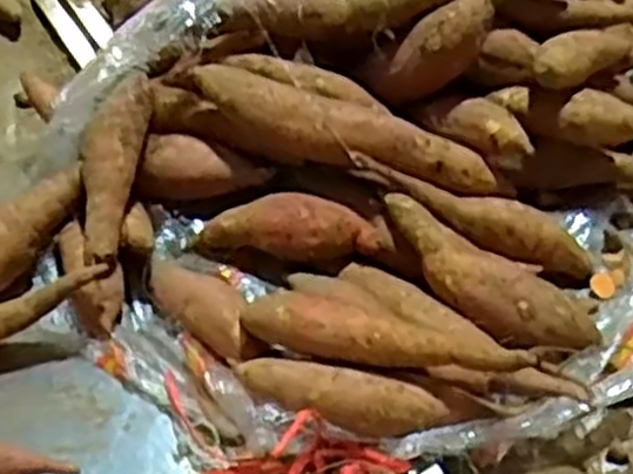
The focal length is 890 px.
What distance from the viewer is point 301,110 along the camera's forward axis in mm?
617

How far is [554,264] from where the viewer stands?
0.631 meters

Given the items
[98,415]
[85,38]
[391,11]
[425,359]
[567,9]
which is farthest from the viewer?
[85,38]

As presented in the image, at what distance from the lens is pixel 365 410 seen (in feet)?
1.712

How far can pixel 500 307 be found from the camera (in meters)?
0.580

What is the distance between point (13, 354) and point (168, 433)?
15.0 cm

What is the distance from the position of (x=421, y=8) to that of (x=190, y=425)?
1.077 feet

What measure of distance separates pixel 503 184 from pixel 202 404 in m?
0.272

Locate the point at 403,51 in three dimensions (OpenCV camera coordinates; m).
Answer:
(0.063, -0.135, 0.644)

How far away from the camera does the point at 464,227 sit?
63.1 centimetres

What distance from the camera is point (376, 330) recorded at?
52.6cm

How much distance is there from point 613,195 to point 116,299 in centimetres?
39.2

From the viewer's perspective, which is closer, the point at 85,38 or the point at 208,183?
the point at 208,183

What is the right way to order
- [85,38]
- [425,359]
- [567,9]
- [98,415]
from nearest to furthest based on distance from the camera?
[425,359], [98,415], [567,9], [85,38]

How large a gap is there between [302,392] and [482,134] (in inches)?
9.07

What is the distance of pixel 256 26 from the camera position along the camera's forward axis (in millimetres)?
639

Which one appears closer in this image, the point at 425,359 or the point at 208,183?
the point at 425,359

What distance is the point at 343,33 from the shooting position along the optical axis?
26.23 inches

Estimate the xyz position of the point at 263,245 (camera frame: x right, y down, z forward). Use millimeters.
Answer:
(-36, 6, 615)

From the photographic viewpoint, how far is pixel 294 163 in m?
0.643

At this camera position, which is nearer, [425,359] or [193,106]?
[425,359]

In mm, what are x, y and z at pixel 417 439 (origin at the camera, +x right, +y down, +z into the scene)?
(59, 118, 517)

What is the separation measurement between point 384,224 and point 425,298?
7.0cm
